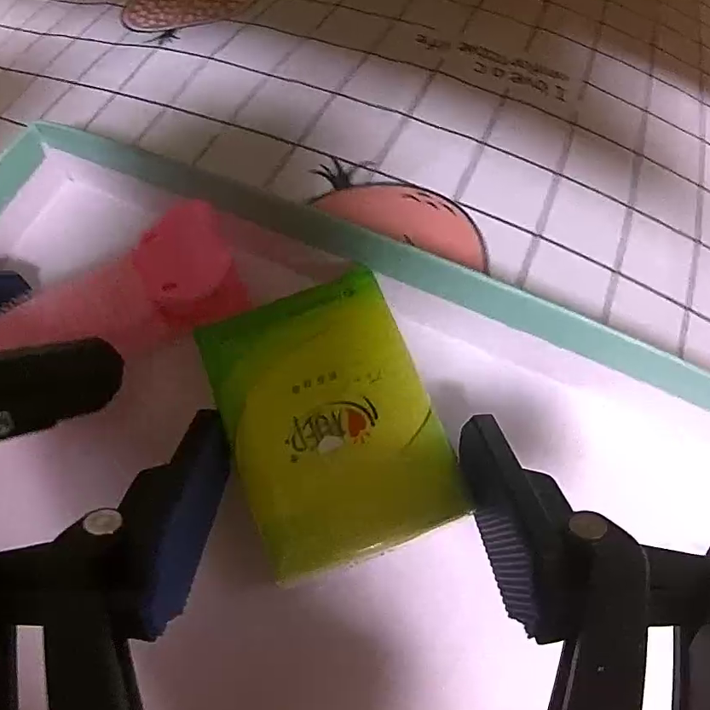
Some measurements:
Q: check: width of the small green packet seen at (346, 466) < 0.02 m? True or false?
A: false
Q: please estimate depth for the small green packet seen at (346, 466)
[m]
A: It's 0.105 m away.
